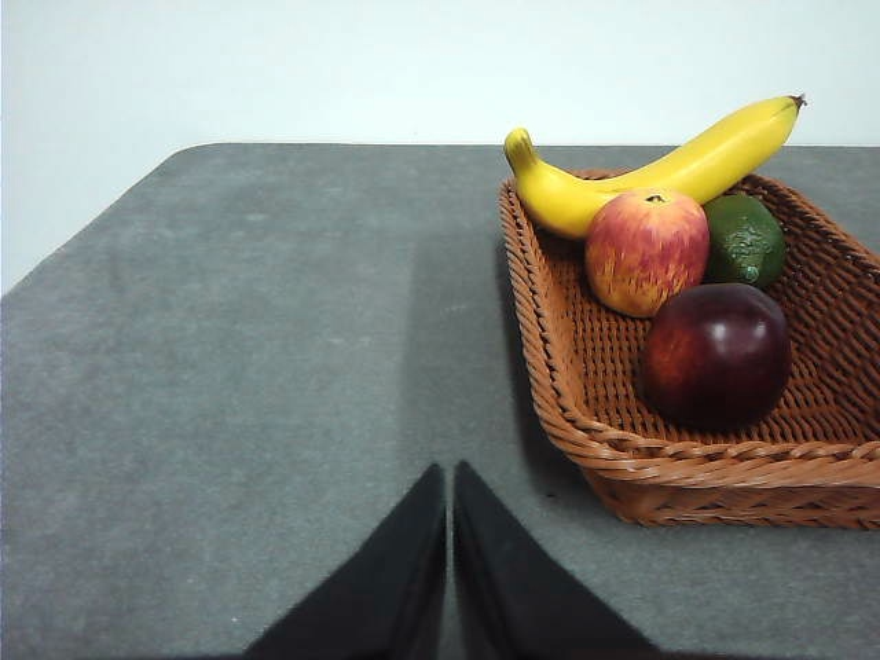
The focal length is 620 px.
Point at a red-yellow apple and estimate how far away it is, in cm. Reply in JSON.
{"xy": [646, 253], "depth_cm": 34.0}
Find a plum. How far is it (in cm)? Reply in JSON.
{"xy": [717, 354], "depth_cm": 26.4}
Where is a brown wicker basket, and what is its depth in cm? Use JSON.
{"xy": [805, 466], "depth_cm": 20.5}
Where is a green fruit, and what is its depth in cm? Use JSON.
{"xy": [747, 241], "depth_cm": 36.3}
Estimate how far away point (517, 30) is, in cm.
64.5
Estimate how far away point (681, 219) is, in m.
0.343
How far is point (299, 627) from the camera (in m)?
0.072
